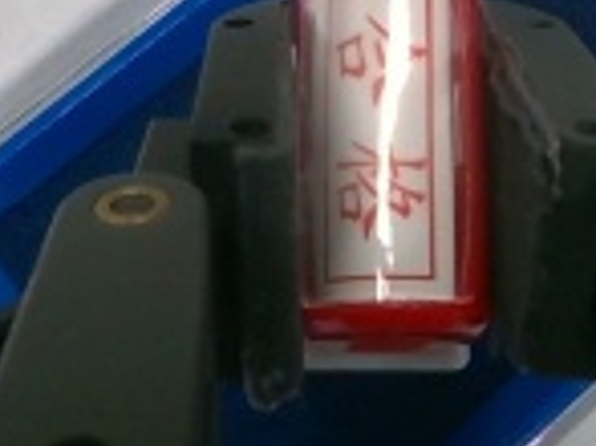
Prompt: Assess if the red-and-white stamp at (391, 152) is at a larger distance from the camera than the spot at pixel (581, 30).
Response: No

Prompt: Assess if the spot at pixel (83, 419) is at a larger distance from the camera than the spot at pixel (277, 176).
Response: No

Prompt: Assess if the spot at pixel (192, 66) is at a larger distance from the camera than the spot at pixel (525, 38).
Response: Yes

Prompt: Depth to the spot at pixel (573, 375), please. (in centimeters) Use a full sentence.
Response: The spot at pixel (573, 375) has a depth from the camera of 9.2 centimetres.

